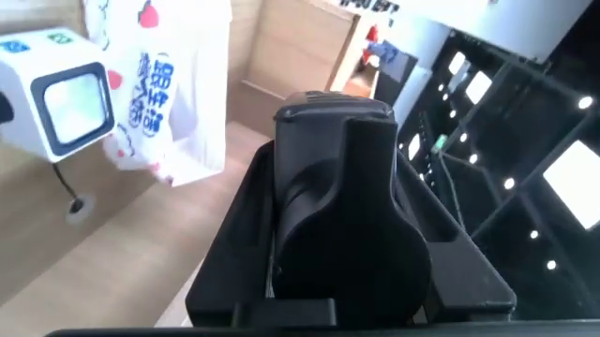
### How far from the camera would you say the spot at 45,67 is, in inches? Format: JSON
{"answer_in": 11}

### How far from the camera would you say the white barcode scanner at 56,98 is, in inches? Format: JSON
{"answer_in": 11}

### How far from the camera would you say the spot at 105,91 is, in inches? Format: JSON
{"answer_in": 13}

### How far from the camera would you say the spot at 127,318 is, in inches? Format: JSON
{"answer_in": 17}

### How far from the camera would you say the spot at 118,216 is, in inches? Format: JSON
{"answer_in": 22}

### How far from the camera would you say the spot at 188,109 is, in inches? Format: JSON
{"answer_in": 21}

